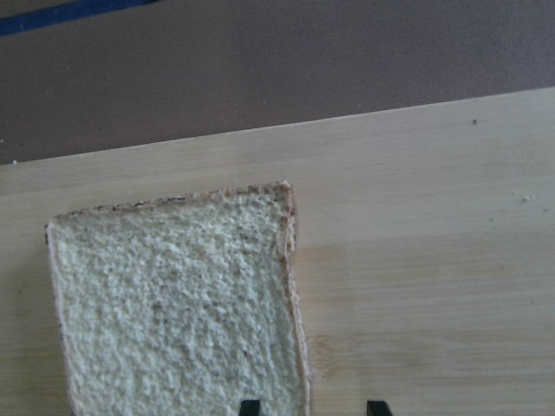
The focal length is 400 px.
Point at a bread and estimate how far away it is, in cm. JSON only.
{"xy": [214, 292], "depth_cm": 17.2}
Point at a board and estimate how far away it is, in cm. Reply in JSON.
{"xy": [425, 260], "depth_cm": 16.7}
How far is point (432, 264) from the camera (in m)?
0.17
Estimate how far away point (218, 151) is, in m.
0.19
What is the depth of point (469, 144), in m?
0.17
